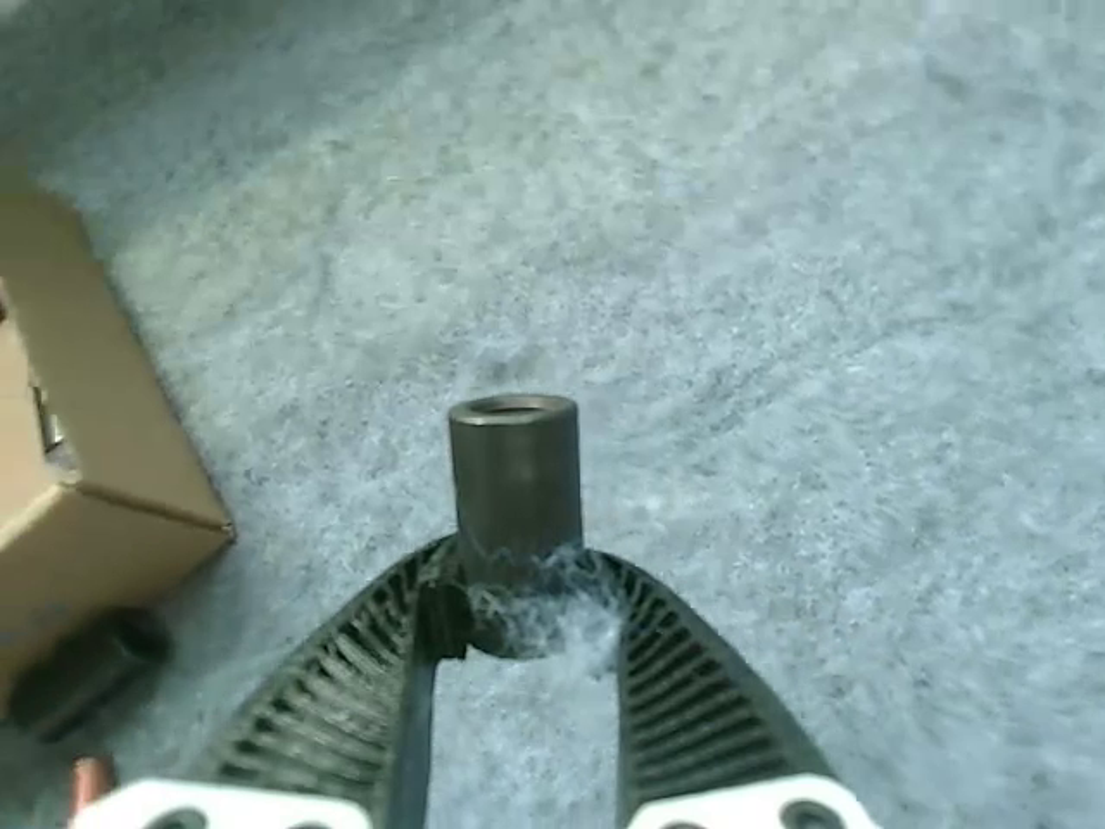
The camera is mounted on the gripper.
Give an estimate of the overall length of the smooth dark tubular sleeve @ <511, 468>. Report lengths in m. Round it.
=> 0.03 metres.
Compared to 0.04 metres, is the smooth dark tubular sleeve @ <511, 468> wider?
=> No.
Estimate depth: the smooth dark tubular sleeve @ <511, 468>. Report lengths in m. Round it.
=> 0.10 metres.
